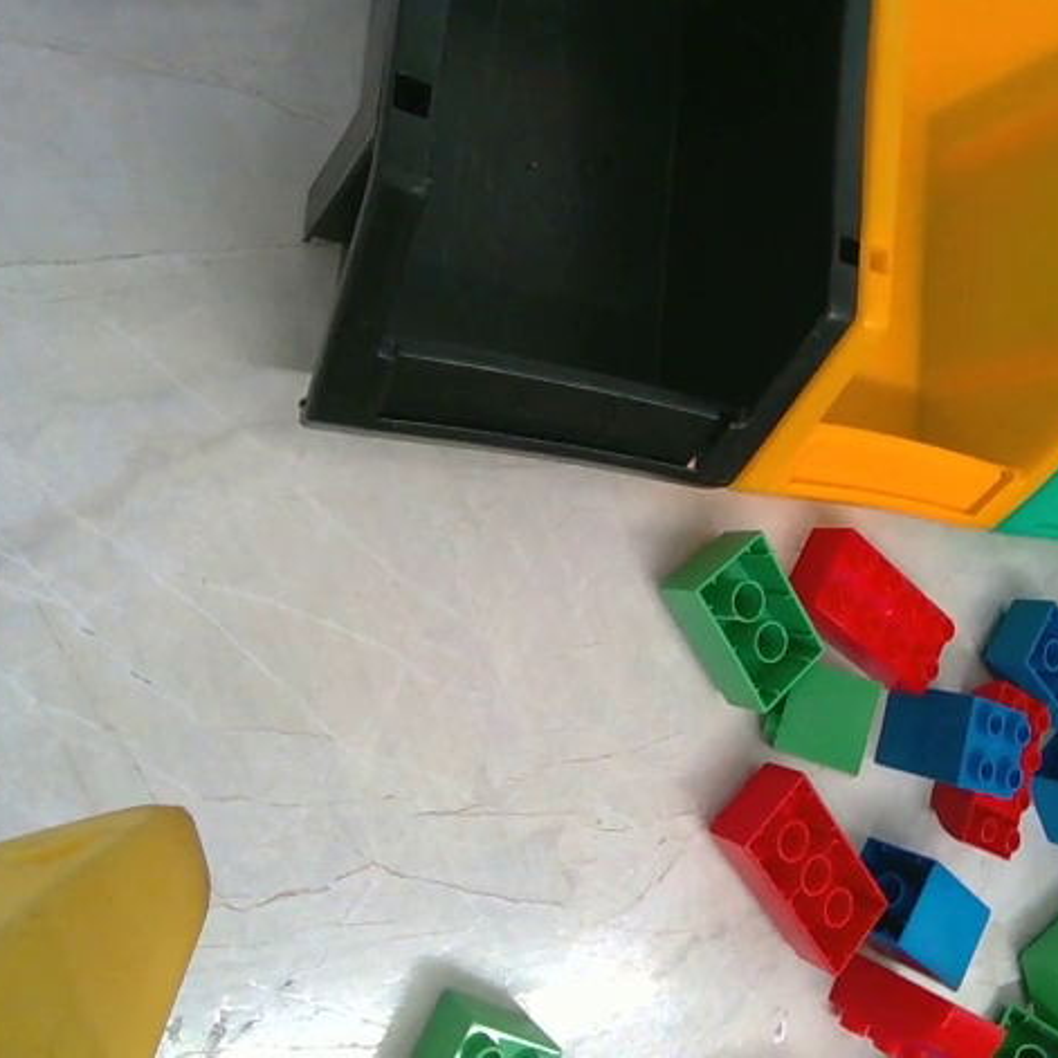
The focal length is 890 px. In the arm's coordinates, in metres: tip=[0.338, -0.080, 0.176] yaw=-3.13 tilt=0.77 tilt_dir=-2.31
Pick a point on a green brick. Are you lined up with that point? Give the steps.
Green brick: pixel (733, 603)
Where the gripper would land if lowered vertically: (303, 706)
Offset right in the picture ≈ 0.120 m
Offset up in the picture ≈ 0.025 m
Picture right, in the arm's axes = (cos(yaw), sin(yaw)) = (cos(-3.13), sin(-3.13)) = (-1.000, -0.012)
Picture up, in the arm's axes = (-sin(yaw), cos(yaw)) = (0.012, -1.000)
Move = offset right × picture right + offset up × picture up = 0.120 × (-1.000, -0.012) + 0.025 × (0.012, -1.000) = (-0.120, -0.026) m
Goal = tip + move = (0.338, -0.080) + (-0.120, -0.026) = (0.218, -0.106) m
Length of the move = √((-0.120)² + (-0.026)²) = 0.123 m
Lined up (within 0.02 m)? 0.123 ≥ 0.02, so no
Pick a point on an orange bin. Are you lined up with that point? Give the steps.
Orange bin: pixel (973, 374)
Where the gripper would land if lowered vertically: (303, 706)
Offset right in the picture ≈ 0.229 m
Offset up in the picture ≈ 0.108 m
Picture right, in the arm's axes = (cos(yaw), sin(yaw)) = (cos(-3.13), sin(-3.13)) = (-1.000, -0.012)
Picture up, in the arm's axes = (-sin(yaw), cos(yaw)) = (0.012, -1.000)
Move = offset right × picture right + offset up × picture up = 0.229 × (-1.000, -0.012) + 0.108 × (0.012, -1.000) = (-0.228, -0.111) m
Goal = tip + move = (0.338, -0.080) + (-0.228, -0.111) = (0.110, -0.191) m
Length of the move = √((-0.228)² + (-0.111)²) = 0.254 m
Lined up (within 0.02 m)? 0.254 ≥ 0.02, so no
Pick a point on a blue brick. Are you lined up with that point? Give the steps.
Blue brick: pixel (933, 924)
Where the gripper would land if lowered vertically: (303, 706)
Offset right in the picture ≈ 0.201 m
Offset up in the picture ≈ -0.086 m
Picture right, in the arm's axes = (cos(yaw), sin(yaw)) = (cos(-3.13), sin(-3.13)) = (-1.000, -0.012)
Picture up, in the arm's axes = (-sin(yaw), cos(yaw)) = (0.012, -1.000)
Move = offset right × picture right + offset up × picture up = 0.201 × (-1.000, -0.012) + (-0.086) × (0.012, -1.000) = (-0.202, 0.084) m
Goal = tip + move = (0.338, -0.080) + (-0.202, 0.084) = (0.136, 0.004) m
Length of the move = √((-0.202)² + 0.084²) = 0.219 m
Lined up (within 0.02 m)? 0.219 ≥ 0.02, so no
